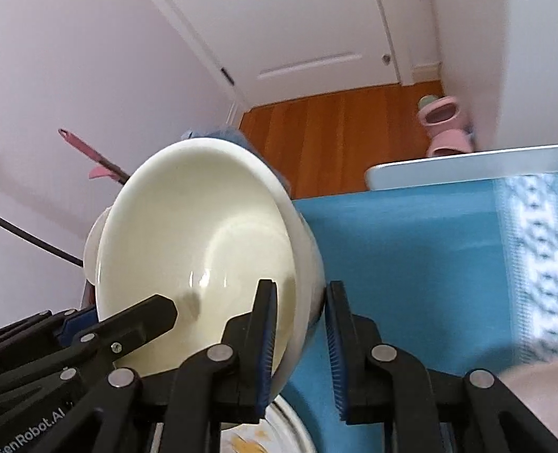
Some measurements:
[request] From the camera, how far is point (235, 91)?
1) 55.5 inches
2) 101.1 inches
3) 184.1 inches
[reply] 1
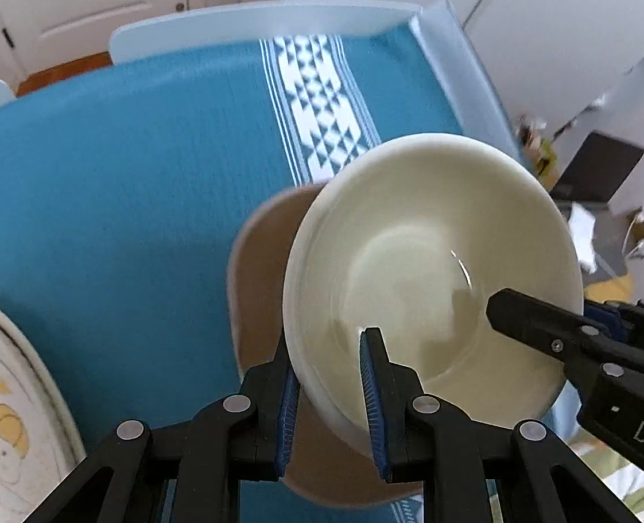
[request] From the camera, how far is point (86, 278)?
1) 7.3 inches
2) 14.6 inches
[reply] 1
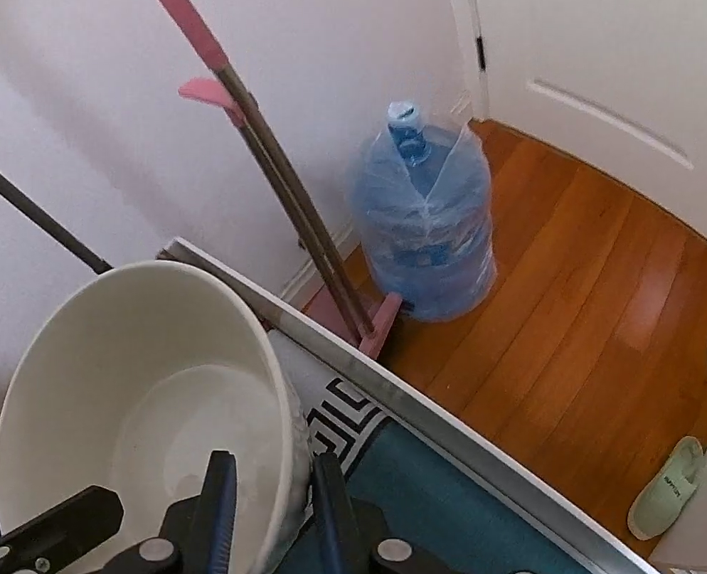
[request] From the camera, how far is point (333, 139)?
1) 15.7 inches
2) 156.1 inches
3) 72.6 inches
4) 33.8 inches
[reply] 4
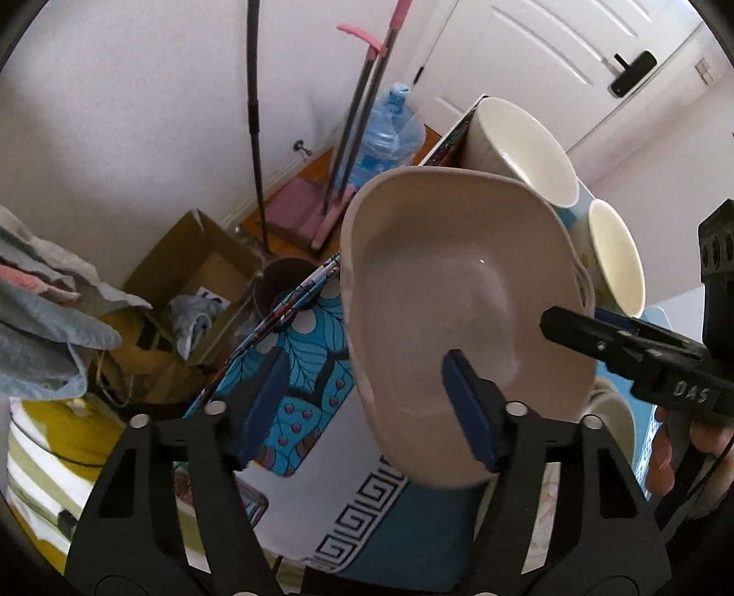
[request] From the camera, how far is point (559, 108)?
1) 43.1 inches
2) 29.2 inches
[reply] 2
